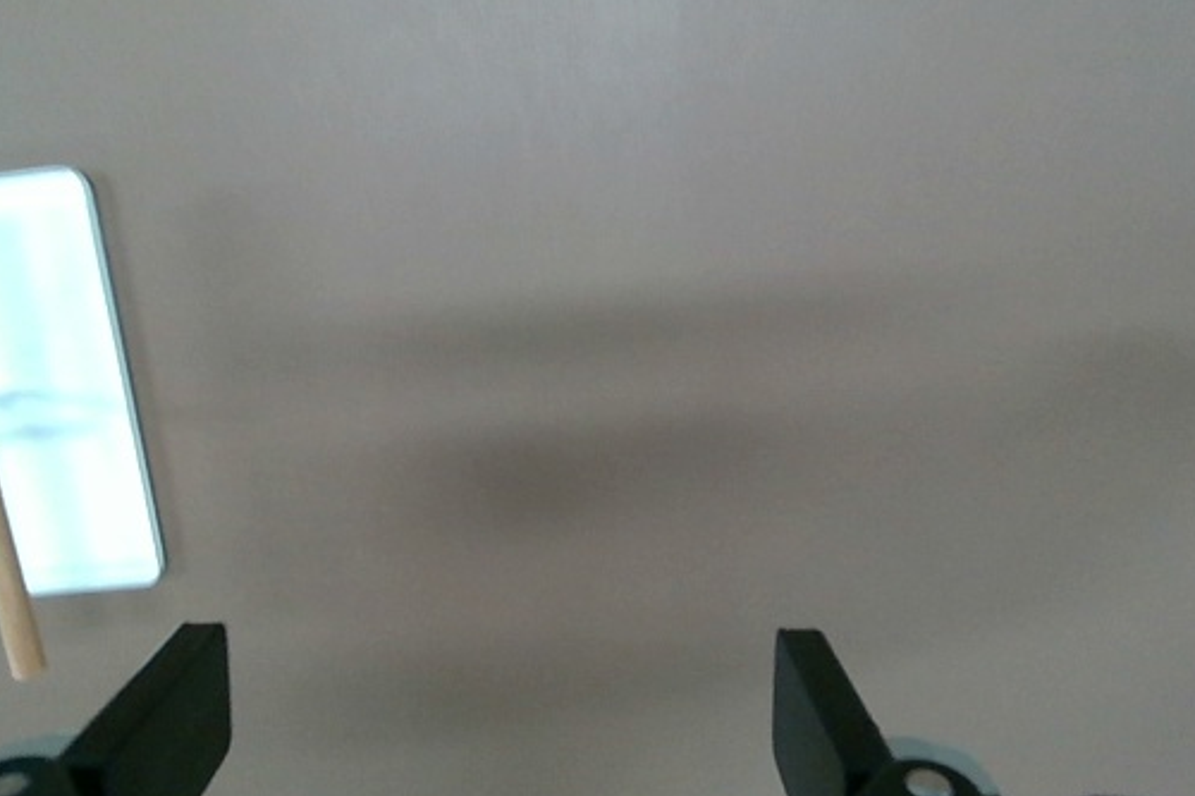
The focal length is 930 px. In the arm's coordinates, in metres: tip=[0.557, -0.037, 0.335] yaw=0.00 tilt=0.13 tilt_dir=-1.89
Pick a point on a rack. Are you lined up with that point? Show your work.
Rack: at (41, 381)
Spot straight below the gripper: (571, 278)
Offset right in the image ≈ -0.296 m
Offset up in the image ≈ -0.052 m
Image right, in the arm's axes = (cos(yaw), sin(yaw)) = (cos(0.00), sin(0.00)) = (1.000, 0.000)
Image up, in the arm's axes = (-sin(yaw), cos(yaw)) = (0.000, 1.000)
Move = offset right × image right + offset up × image up = -0.296 × (1.000, 0.000) + (-0.052) × (0.000, 1.000) = (-0.296, -0.052) m
Target = tip + move = (0.557, -0.037) + (-0.296, -0.052) = (0.261, -0.089) m
Distance to move = √((-0.296)² + (-0.052)²) = 0.301 m
Lined up (within 0.02 m)? 0.301 ≥ 0.02, so no
